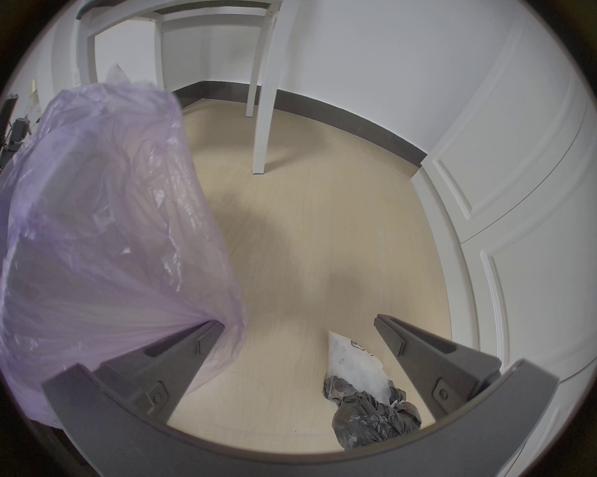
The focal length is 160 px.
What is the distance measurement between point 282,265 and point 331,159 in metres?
0.40

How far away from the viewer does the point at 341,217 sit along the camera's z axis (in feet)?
1.22

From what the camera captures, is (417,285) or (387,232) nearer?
(417,285)

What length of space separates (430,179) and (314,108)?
0.58 meters

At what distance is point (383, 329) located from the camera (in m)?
0.08

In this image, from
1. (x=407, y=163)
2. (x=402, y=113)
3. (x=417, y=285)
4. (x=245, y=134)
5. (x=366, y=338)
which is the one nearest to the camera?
(x=366, y=338)

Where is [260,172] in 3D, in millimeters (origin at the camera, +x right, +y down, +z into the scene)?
(-94, -162, 369)

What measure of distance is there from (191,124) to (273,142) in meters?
0.32

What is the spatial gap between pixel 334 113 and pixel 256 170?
547mm

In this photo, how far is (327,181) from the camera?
0.43 meters

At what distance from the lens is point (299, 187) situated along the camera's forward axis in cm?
38.4

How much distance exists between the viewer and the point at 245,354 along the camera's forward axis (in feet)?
0.64

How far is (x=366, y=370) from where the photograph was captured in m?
0.16

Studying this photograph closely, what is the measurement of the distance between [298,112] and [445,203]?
705mm

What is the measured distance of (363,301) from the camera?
281 millimetres

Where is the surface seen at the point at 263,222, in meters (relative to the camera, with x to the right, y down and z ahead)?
(-0.068, -0.032, 0.310)

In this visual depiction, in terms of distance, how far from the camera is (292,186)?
1.244ft

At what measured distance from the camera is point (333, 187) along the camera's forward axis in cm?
41.9

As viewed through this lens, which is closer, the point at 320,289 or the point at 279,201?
the point at 320,289

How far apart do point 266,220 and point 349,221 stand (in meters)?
0.19

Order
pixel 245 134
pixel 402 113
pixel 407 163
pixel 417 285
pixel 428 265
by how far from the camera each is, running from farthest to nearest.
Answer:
pixel 407 163 > pixel 402 113 > pixel 245 134 > pixel 428 265 > pixel 417 285

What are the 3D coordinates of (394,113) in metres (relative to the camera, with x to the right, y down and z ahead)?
(0.437, -0.570, 0.548)

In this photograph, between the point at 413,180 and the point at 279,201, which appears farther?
the point at 413,180
